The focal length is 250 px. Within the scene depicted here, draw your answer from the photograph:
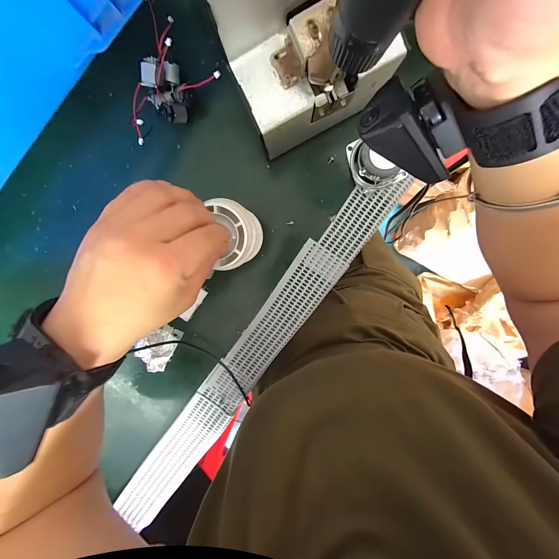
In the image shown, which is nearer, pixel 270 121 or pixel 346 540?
pixel 346 540

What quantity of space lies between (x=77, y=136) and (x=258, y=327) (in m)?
0.288

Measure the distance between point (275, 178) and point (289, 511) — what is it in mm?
329

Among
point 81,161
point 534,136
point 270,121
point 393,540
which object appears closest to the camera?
point 534,136

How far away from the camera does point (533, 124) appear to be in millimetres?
101

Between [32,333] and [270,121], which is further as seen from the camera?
[270,121]

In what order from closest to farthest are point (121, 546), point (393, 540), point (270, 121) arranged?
point (393, 540) < point (270, 121) < point (121, 546)

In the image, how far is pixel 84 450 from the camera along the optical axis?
21.5cm

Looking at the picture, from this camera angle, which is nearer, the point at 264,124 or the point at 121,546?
the point at 264,124

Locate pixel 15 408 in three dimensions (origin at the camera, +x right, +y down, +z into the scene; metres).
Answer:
(-0.117, 0.058, 0.111)

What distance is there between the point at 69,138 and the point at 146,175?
7.5cm

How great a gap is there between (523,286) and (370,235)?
0.136 metres

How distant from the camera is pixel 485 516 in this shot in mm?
127

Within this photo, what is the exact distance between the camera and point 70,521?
20.4 centimetres

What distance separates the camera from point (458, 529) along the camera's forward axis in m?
0.128

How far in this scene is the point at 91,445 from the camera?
221 mm

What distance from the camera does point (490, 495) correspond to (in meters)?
0.131

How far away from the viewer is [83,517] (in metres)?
0.211

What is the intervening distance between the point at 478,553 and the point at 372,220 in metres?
0.254

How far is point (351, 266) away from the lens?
43.8 cm

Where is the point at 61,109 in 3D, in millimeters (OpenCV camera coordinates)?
(-218, -169, 250)

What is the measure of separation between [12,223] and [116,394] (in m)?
0.243

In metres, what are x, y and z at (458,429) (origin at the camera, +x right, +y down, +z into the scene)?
(0.114, 0.096, 0.160)
